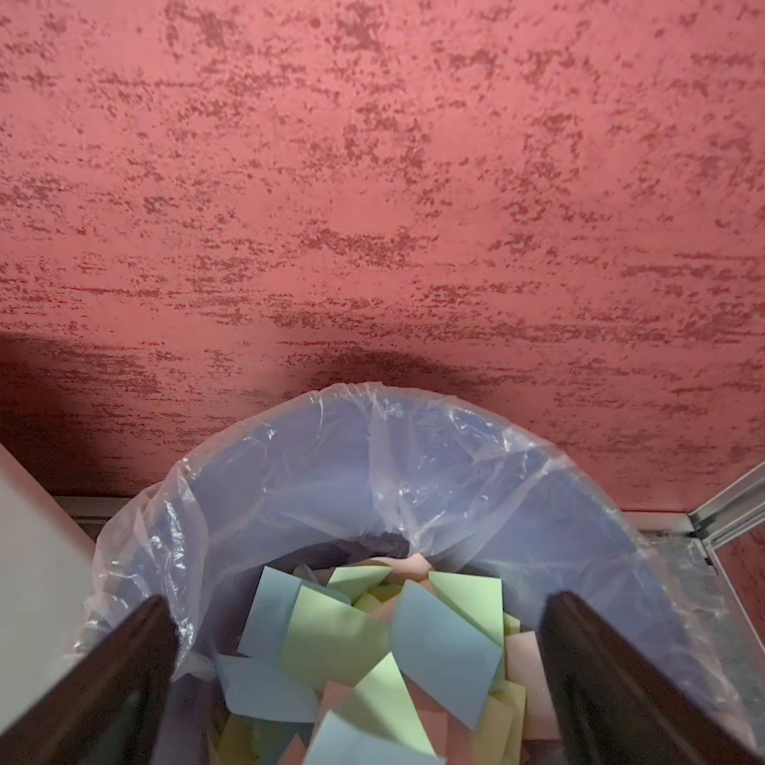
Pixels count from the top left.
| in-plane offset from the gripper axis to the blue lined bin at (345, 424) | left: 0.3 in; down: 1.8 in |
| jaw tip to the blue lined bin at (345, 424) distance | 6.1 in |
